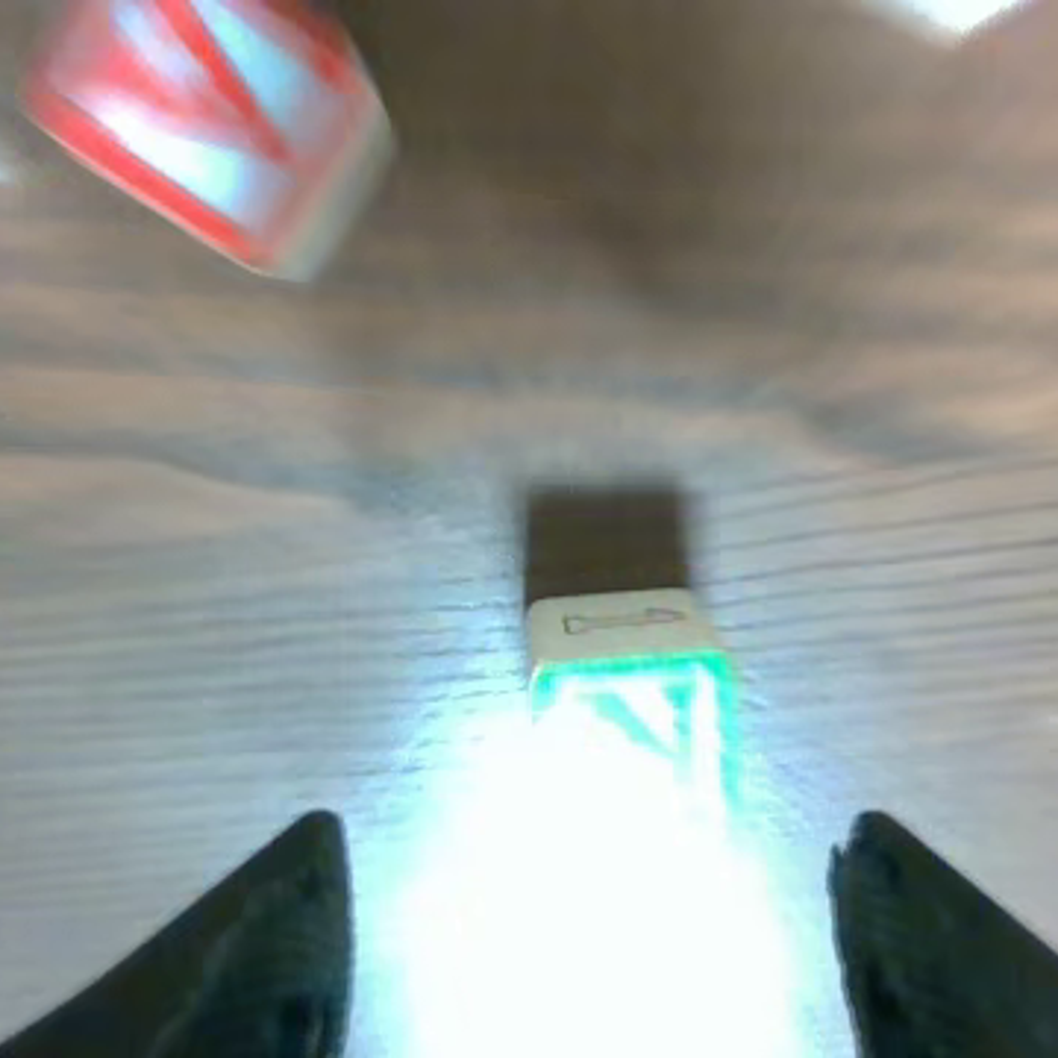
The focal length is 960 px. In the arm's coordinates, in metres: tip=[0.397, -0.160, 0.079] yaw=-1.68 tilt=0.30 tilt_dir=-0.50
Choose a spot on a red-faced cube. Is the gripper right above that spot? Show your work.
Red-faced cube: at (204, 98)
Spot straight below the gripper: (540, 695)
Offset right in the image: about -0.043 m
Offset up in the image: about 0.083 m
Image right, in the arm's axes = (cos(yaw), sin(yaw)) = (cos(-1.68), sin(-1.68)) = (-0.109, -0.994)
Image up, in the arm's axes = (-sin(yaw), cos(yaw)) = (0.994, -0.109)
Move = offset right * image right + offset up * image up = -0.043 * (-0.109, -0.994) + 0.083 * (0.994, -0.109) = (0.087, 0.034) m
Goal = tip + move = (0.397, -0.160) + (0.087, 0.034) = (0.484, -0.126) m
Distance to move = sqrt(0.087^2 + 0.034^2) = 0.093 m
Lined up (within 0.02 m)? 0.093 >= 0.02, so no
